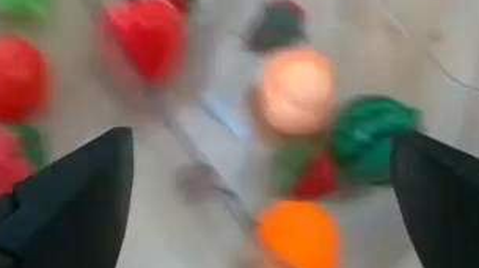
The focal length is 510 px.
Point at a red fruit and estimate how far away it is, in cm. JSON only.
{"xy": [2, 69], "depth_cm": 29.5}
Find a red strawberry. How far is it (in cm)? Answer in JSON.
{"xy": [316, 184], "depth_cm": 32.8}
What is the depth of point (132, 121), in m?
0.343
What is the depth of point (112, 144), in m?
0.095
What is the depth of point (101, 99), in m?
0.344
